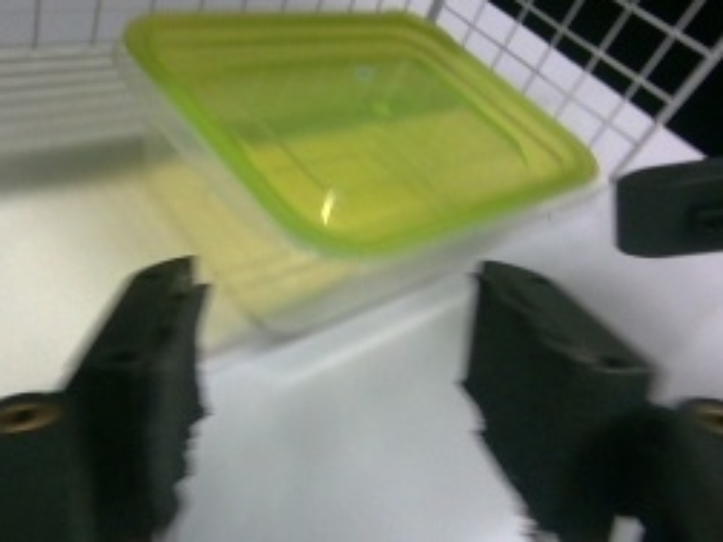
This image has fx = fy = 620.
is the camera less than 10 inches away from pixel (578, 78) no
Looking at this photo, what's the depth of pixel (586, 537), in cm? About 8.2 centimeters.
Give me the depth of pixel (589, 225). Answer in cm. Maybe 35.0 centimeters.
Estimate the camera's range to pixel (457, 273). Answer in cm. Approximately 27.4 centimeters.
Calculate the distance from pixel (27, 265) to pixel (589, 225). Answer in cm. approx 28.3 centimeters
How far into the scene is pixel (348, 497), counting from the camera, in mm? 177 millimeters.
